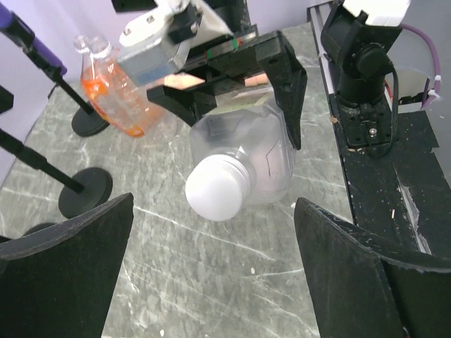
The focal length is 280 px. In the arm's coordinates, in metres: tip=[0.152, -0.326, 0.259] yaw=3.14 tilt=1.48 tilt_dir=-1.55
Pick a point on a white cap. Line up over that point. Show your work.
White cap: at (218, 183)
Spot straight below the gripper: (281, 290)
Offset right in the picture ≈ -0.002 m
Offset up in the picture ≈ 0.020 m
Picture right, in the arm's axes = (cos(yaw), sin(yaw)) = (cos(3.14), sin(3.14)) = (-1.000, 0.002)
Picture up, in the arm's axes = (-sin(yaw), cos(yaw)) = (-0.002, -1.000)
Move = offset right * picture right + offset up * picture up = -0.002 * (-1.000, 0.002) + 0.020 * (-0.002, -1.000) = (0.002, -0.020) m
Target = tip + move = (0.152, -0.326) + (0.002, -0.020) = (0.154, -0.346) m
Distance to move = sqrt(0.002^2 + (-0.020)^2) = 0.02010 m
Already lined up (within 0.02 m)? 0.02010 >= 0.02, so no
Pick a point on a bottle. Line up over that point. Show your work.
Bottle: at (242, 148)
Spot straight below the gripper: (281, 290)
Offset right in the picture ≈ 0.011 m (measured in the arm's xy plane; from this camera angle, the point appears left of the landing spot)
Offset up in the picture ≈ 0.051 m
Picture right, in the arm's axes = (cos(yaw), sin(yaw)) = (cos(3.14), sin(3.14)) = (-1.000, 0.002)
Picture up, in the arm's axes = (-sin(yaw), cos(yaw)) = (-0.002, -1.000)
Move = offset right * picture right + offset up * picture up = 0.011 * (-1.000, 0.002) + 0.051 * (-0.002, -1.000) = (-0.011, -0.051) m
Target = tip + move = (0.152, -0.326) + (-0.011, -0.051) = (0.141, -0.377) m
Distance to move = sqrt((-0.011)^2 + (-0.051)^2) = 0.052 m
Already lined up (within 0.02 m)? 0.052 >= 0.02, so no
